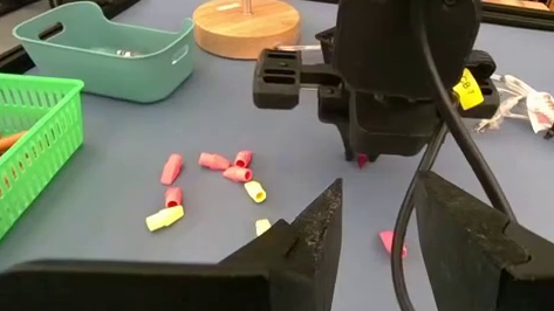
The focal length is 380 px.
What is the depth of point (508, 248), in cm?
6.2
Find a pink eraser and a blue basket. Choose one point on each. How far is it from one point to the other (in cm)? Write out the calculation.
Pink eraser: pixel (173, 165), depth ≈ 30.9 cm
Blue basket: pixel (129, 61), depth ≈ 34.4 cm
Gap across the image ≈ 10.7 cm
Depth gap = 34.4 - 30.9 = 3.5 cm
Total distance = √(gap across the image² + depth gap²) = √(10.7² + 3.5²) = 11.3 cm
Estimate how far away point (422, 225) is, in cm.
9.3
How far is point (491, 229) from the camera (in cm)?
6.9
